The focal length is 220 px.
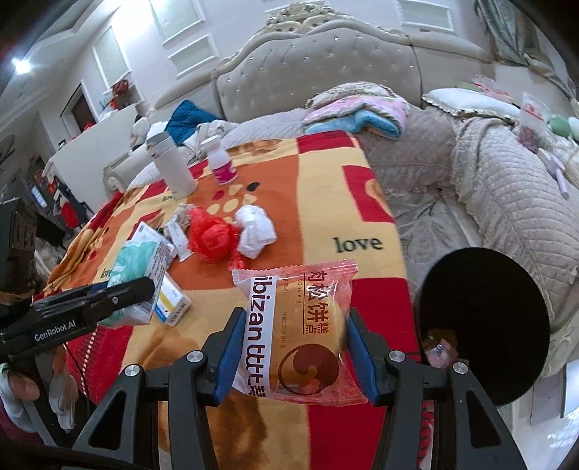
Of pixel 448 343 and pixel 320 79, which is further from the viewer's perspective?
pixel 320 79

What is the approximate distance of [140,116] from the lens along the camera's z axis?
1547 mm

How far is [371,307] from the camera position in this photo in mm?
198

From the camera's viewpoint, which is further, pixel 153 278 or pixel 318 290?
pixel 153 278

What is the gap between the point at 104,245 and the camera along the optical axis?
470mm

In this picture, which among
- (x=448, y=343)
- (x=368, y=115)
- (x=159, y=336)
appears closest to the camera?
(x=159, y=336)

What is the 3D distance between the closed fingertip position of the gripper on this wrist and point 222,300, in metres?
0.14

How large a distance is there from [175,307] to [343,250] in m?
0.21

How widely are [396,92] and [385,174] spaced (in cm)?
76.8

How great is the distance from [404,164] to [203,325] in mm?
1074

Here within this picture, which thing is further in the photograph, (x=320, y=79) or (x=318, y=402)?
(x=320, y=79)

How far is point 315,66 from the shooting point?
1.04 m

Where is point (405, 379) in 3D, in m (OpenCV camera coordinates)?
(0.039, 0.042, 0.061)

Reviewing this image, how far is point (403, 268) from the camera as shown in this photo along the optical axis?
8.70 inches

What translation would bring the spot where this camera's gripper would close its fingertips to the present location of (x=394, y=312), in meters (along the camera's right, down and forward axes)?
(0.096, 0.015, 0.061)

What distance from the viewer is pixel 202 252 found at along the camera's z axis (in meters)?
0.28

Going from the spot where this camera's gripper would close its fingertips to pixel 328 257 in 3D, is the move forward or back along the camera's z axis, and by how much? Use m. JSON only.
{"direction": "forward", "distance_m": 0.119}

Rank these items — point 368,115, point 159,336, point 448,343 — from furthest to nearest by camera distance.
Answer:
point 368,115 → point 448,343 → point 159,336

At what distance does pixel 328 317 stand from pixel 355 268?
0.04 m

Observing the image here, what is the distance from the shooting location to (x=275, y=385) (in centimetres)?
9.3

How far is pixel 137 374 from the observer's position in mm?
60

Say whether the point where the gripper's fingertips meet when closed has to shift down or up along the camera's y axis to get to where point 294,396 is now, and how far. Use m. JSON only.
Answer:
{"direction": "down", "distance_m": 0.030}

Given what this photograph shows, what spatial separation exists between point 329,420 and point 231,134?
1.40 meters

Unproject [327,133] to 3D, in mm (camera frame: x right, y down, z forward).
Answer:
(95, -325, 517)

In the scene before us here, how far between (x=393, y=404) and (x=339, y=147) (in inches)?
19.25

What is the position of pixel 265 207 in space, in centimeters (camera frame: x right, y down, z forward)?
(-4.0, -7.7, 33.9)

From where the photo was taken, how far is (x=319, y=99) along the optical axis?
3.051ft
